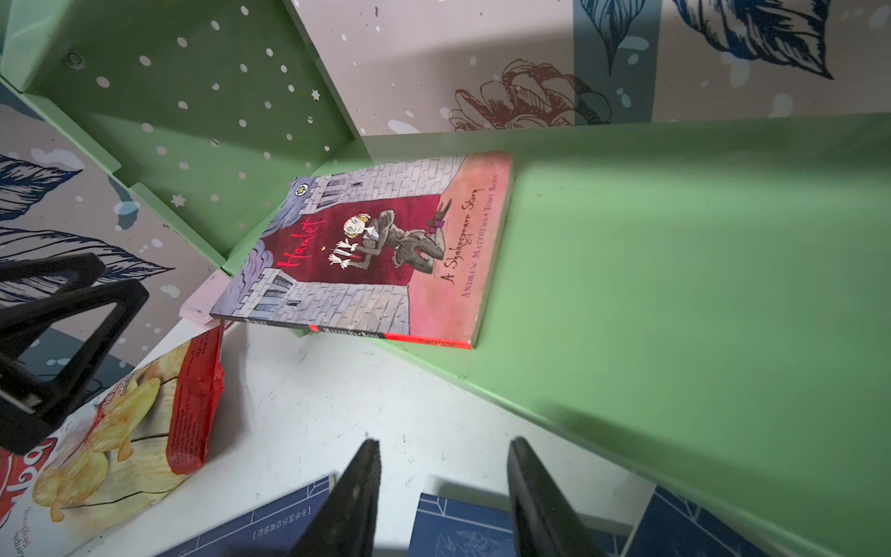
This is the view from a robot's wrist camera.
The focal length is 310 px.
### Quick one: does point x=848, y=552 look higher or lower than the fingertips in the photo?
In the photo, point x=848, y=552 appears lower than the fingertips.

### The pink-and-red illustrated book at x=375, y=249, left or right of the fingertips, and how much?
Something like 0.045 m to the left.

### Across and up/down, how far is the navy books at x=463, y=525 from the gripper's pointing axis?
The sideways and vertical offset from the gripper's axis to the navy books at x=463, y=525 is 0.012 m to the right and 0.128 m down.

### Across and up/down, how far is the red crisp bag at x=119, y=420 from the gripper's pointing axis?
It's 0.317 m to the left and 0.166 m down.

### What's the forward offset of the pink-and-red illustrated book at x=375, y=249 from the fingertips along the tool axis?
0.123 m from the fingertips.

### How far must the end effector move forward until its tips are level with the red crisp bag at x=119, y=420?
That'd be 0.147 m.

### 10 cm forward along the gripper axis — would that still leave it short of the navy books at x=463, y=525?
no

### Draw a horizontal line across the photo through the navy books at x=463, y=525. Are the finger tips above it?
Yes.

